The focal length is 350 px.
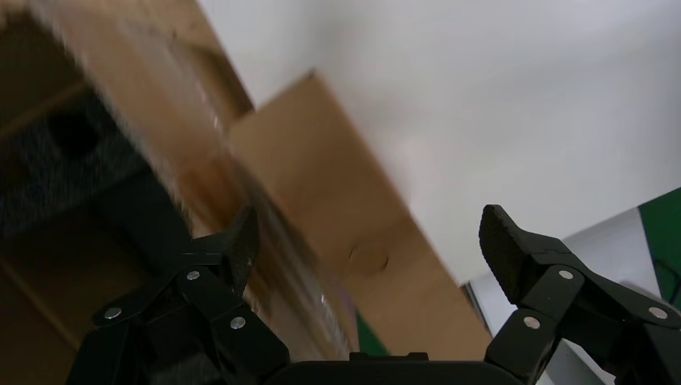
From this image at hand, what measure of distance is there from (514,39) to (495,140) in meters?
0.10

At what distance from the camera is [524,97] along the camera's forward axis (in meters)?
0.36

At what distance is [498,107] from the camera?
14.20 inches

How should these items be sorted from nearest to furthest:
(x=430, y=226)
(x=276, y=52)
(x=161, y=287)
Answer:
1. (x=161, y=287)
2. (x=276, y=52)
3. (x=430, y=226)

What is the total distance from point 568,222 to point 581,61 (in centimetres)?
18.6

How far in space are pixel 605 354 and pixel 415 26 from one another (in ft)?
1.00

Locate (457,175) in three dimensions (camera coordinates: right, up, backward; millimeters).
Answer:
(127, 24, -384)

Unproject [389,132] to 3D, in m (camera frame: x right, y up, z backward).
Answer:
(0.049, 0.066, -0.359)

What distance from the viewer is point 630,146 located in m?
0.39

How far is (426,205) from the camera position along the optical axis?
1.288ft

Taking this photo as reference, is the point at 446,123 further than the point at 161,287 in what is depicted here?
Yes

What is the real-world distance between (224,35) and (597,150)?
1.349 ft

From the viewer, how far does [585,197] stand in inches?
16.15

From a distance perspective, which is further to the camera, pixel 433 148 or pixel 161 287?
pixel 433 148

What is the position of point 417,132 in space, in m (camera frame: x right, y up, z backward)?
(0.078, 0.066, -0.362)

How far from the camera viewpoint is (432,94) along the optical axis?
350 millimetres

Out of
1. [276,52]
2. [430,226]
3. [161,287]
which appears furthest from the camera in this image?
[430,226]

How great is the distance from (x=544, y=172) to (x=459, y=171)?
0.10m

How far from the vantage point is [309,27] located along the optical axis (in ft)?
1.04

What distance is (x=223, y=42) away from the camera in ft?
1.03

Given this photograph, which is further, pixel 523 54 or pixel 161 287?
pixel 523 54

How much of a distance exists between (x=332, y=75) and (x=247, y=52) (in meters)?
0.08

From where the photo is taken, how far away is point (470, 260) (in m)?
0.42
